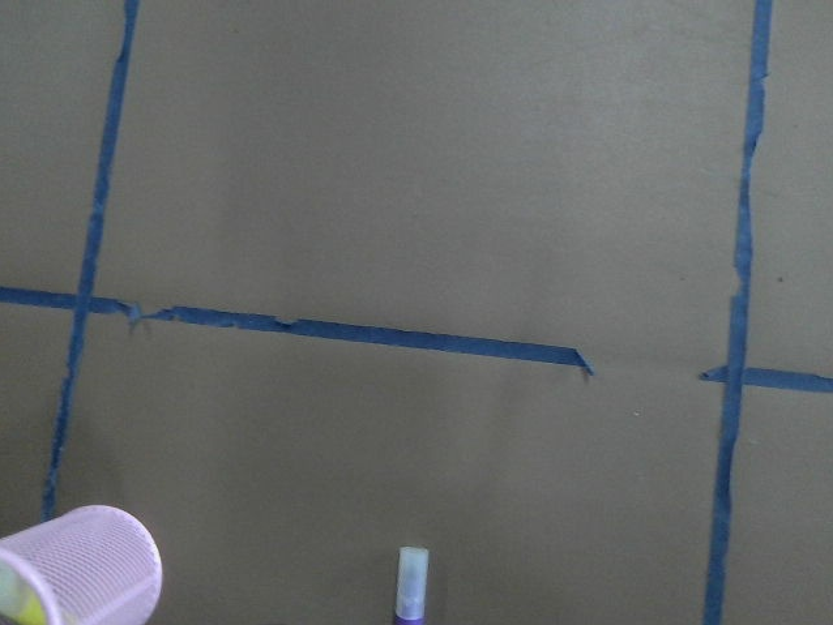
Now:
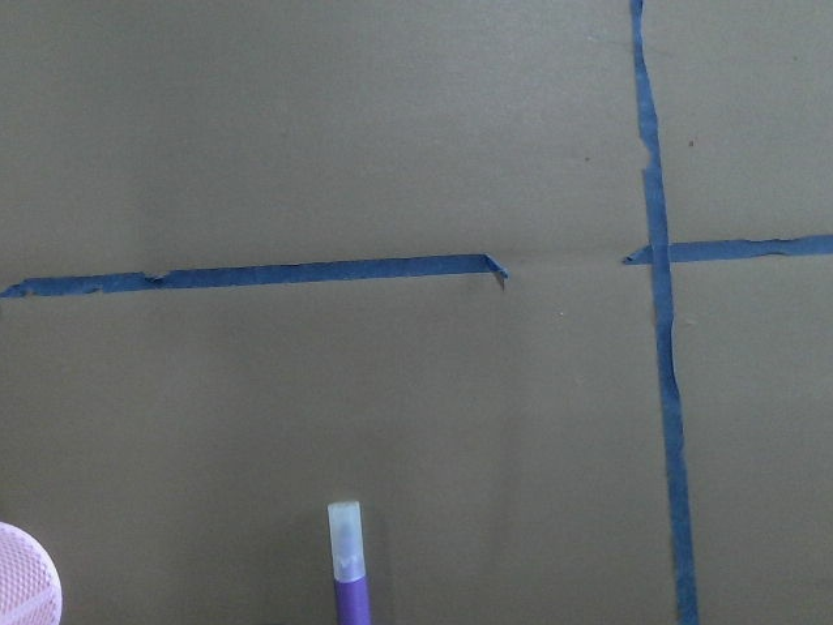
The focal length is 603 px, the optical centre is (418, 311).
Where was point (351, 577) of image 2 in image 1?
[411, 616]
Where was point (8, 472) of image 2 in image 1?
[133, 468]
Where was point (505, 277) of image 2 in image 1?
[590, 373]
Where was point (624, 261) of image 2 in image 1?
[701, 376]
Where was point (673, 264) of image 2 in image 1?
[745, 386]
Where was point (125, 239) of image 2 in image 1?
[263, 284]
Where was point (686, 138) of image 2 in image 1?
[776, 274]
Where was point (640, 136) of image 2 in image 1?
[734, 265]
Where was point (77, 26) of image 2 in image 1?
[248, 90]
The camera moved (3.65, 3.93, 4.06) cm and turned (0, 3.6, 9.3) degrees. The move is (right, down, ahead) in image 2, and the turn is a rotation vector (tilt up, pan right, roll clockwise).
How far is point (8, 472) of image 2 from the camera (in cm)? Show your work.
Match in image 1: (133, 468)
Lens distortion: small
Corrected for the turn = (133, 468) rotated by (0, -3.6, -9.3) degrees = (116, 521)
Disparity in x = 116 - 8 = 108 px
Pixels from centre = 116 - 418 = -302 px
Depth = (focal length * move right - pixels from centre * move ahead) / disparity = (603 * 3.65 - (-302) * 4.06) / 108 = (2200.95 - (-1226.12)) / 108 = 3427.07 / 108 = 31.7 cm
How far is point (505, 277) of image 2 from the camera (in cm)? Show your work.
Match in image 1: (590, 373)
Lens distortion: small
Corrected for the turn = (590, 373) rotated by (0, -3.6, -9.3) degrees = (557, 347)
Disparity in y = 347 - 277 = 70 px
Pixels from centre = 347 - 311 = 36 px
Depth = (focal length * move down - pixels from centre * move ahead) / disparity = (603 * 3.93 - 36 * 4.06) / 70 = (2369.79 - 146.16) / 70 = 2223.63 / 70 = 31.8 cm
